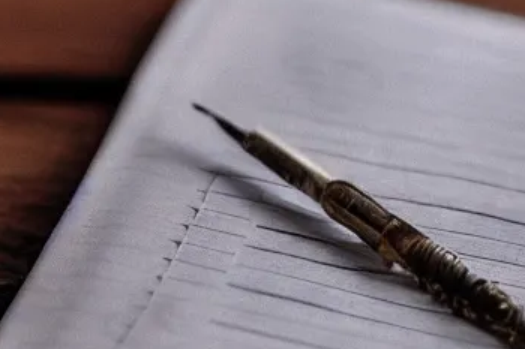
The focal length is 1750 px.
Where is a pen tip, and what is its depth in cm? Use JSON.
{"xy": [222, 123], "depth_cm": 37.1}
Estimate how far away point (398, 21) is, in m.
0.422
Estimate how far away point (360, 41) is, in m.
0.414
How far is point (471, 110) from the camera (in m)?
0.391
